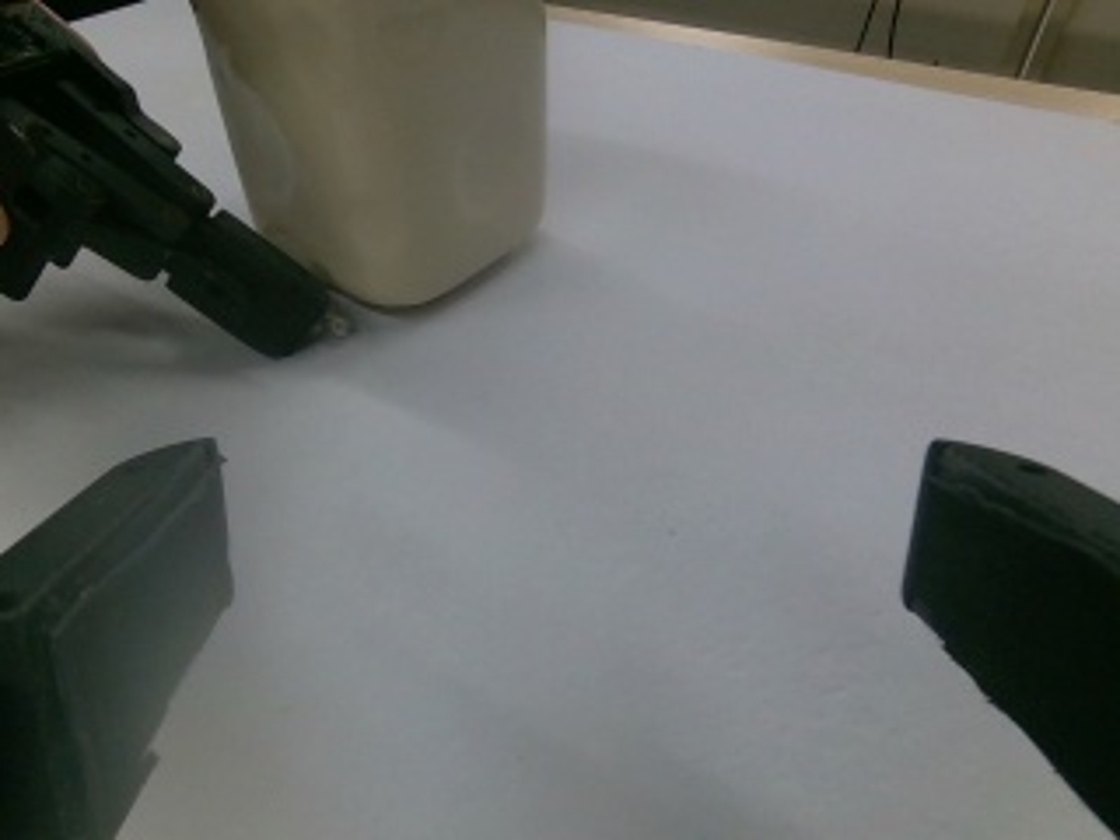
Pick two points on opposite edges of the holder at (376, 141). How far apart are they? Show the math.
True size ≈ 9.3 cm
Edges: (236, 154), (544, 154)
Size in pixels = 544 − 236 = 308 px
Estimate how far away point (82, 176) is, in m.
0.183
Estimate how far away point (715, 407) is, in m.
0.201
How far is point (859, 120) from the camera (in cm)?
33.2
